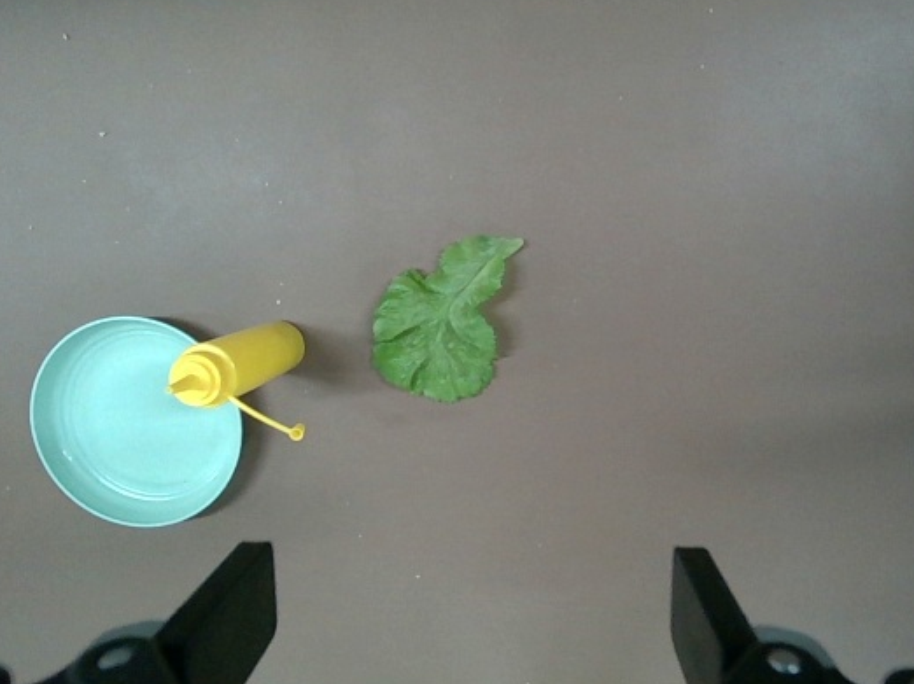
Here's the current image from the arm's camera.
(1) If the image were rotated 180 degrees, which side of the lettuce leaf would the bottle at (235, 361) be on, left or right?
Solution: right
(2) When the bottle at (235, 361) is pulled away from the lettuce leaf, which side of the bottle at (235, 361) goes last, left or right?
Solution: right
